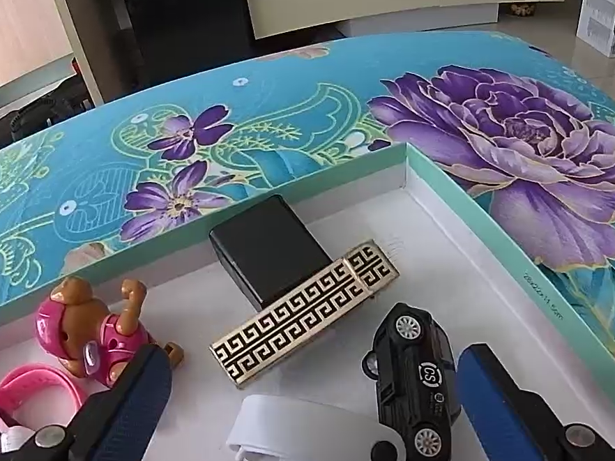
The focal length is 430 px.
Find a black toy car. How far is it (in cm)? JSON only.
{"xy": [415, 399], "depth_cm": 13.3}
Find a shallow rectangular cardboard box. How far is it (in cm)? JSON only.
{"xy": [441, 187], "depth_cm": 21.4}
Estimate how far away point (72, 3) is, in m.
0.748
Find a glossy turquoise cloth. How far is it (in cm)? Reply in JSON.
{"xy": [557, 146], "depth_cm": 25.4}
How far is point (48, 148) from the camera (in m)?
0.331
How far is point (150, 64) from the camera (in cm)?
112.8
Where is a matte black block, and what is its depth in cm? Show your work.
Pixel: (268, 253)
Endpoints: (229, 274), (303, 224)
Size in pixels = √((303 - 229)² + (274 - 224)²) = 89 px
Actual size ≈ 4.2 cm
Distance = focal length · actual size / size in pixels = 430 · 4.2 / 89 = 20.3 cm
